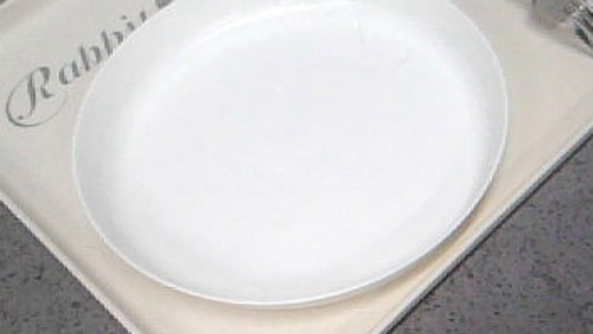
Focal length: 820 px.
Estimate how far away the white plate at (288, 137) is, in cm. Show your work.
Physical span: about 18.2 cm
Opposite edges: (76, 135), (504, 135)
Apparent span = 504 - 76 = 428 px
Depth = focal length * physical span / apparent span = 820 * 18.2 / 428 = 34.9 cm
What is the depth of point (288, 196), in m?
0.348
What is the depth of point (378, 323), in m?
0.314
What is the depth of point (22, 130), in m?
0.381
